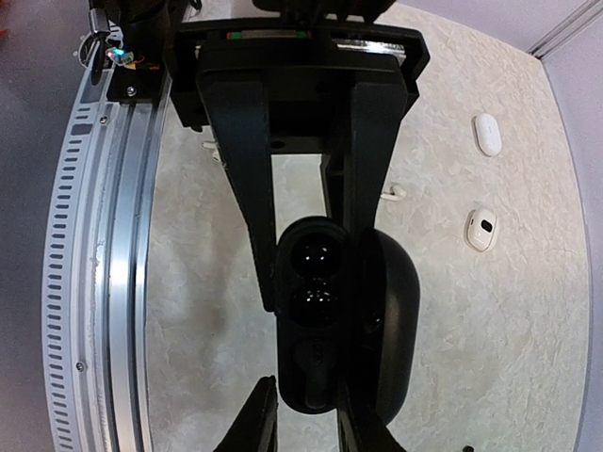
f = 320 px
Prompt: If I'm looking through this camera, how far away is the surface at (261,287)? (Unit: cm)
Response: 10.3 cm

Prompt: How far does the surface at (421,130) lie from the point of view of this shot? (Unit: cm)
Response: 39.5 cm

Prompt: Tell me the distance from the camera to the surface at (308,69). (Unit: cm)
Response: 9.7 cm

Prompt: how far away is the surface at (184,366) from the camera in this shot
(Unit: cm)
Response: 28.6 cm

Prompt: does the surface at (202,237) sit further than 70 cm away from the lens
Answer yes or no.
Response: no

